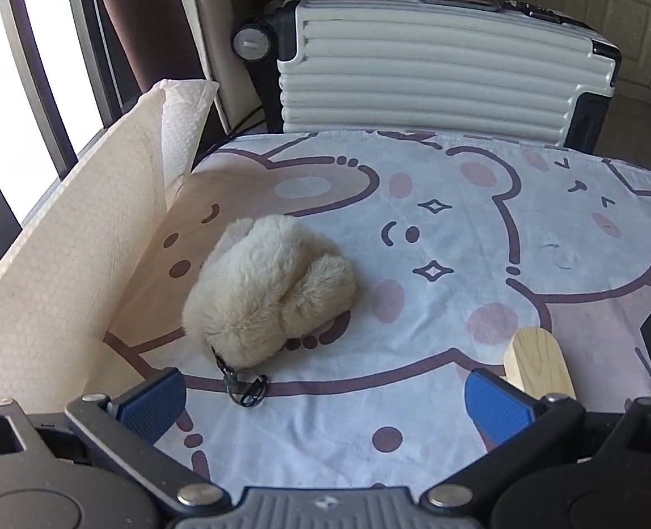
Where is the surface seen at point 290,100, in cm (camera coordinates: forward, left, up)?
(55.7, 4.9, 22.8)

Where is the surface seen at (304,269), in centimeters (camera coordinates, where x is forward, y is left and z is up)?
(33.2, 1.7, -0.4)

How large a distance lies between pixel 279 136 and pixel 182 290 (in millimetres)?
283

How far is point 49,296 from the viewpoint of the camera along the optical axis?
0.849 ft

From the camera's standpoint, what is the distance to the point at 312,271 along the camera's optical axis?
33.4 cm

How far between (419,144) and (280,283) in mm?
331

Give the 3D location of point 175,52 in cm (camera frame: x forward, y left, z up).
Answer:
(46.9, 19.1, 27.2)

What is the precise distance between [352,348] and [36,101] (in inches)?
17.33

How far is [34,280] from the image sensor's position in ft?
0.809

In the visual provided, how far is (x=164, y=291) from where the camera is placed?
0.401 meters

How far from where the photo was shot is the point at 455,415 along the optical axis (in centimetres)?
29.2

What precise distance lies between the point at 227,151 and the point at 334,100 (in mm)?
164

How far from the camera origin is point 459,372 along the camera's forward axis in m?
0.317

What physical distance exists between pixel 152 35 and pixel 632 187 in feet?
2.253

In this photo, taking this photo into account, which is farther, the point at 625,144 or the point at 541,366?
the point at 625,144

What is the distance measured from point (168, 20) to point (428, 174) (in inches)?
14.91

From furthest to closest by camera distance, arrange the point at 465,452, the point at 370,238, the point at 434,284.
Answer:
the point at 370,238 > the point at 434,284 > the point at 465,452

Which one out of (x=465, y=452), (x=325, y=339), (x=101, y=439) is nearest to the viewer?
(x=101, y=439)

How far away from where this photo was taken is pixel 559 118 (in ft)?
1.716

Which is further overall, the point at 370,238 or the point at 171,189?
the point at 171,189

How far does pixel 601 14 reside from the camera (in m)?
1.018

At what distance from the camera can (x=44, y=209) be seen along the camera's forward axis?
0.877 ft

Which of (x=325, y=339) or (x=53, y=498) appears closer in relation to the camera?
(x=53, y=498)
